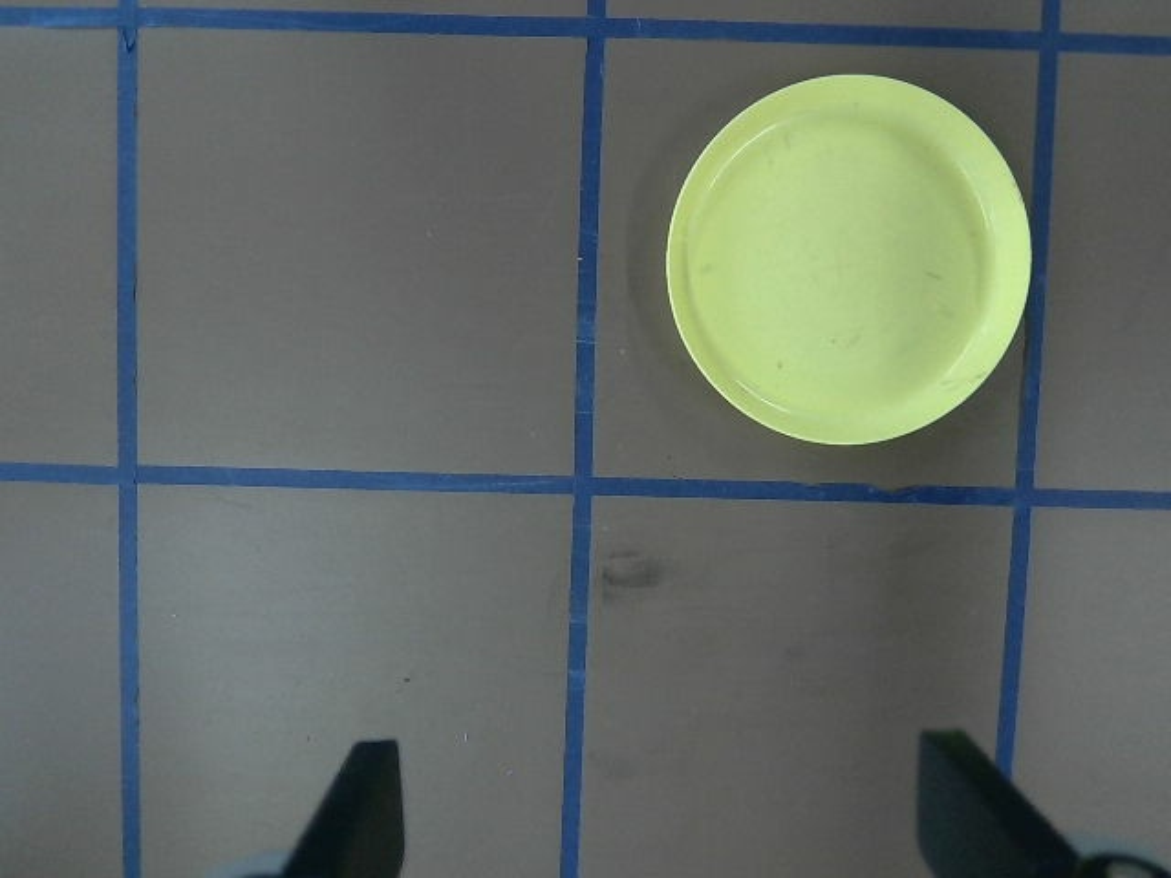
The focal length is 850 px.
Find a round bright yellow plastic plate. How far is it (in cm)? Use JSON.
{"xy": [848, 242], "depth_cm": 43.9}
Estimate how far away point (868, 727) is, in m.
0.464
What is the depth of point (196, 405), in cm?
44.9
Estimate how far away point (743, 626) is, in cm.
45.9
